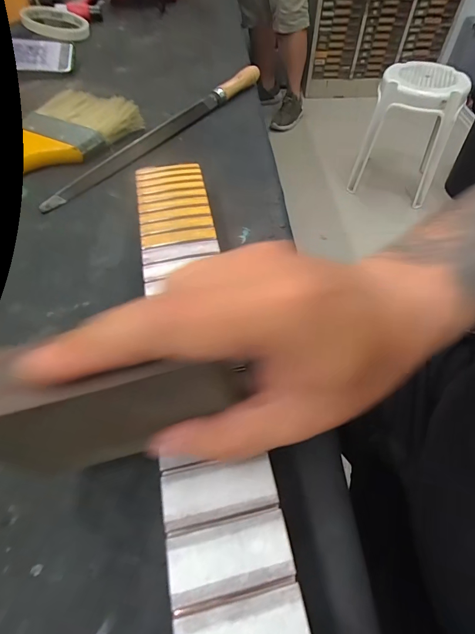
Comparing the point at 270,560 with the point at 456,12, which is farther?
the point at 456,12

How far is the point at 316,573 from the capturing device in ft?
0.507

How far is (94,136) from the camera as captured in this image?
354mm

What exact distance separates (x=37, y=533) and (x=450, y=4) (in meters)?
2.786

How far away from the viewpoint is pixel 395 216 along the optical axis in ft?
5.068

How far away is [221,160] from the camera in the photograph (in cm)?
35.1

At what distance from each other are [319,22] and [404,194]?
1.200 m

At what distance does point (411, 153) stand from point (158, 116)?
1.599m

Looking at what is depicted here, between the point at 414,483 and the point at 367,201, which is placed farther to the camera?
the point at 367,201

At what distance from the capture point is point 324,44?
6.619 feet

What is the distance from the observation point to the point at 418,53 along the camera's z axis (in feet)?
6.513

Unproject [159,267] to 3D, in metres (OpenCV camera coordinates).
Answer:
(-0.053, -0.034, 0.230)

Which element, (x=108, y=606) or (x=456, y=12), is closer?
(x=108, y=606)

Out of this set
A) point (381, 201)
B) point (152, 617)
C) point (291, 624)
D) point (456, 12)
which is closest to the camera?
point (291, 624)

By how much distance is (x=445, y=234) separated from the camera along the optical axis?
181 millimetres

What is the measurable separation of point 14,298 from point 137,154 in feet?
0.650

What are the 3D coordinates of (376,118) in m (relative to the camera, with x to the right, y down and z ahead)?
(0.561, -0.798, 1.321)

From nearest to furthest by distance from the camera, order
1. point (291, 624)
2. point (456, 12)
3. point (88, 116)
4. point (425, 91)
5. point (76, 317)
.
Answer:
point (291, 624), point (76, 317), point (88, 116), point (425, 91), point (456, 12)

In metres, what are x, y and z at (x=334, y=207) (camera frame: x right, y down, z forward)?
(0.468, -0.530, 1.588)

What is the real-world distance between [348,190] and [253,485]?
1.691 meters

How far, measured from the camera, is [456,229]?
18.2 centimetres

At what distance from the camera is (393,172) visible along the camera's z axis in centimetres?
170.5

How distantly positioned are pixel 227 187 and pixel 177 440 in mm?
258
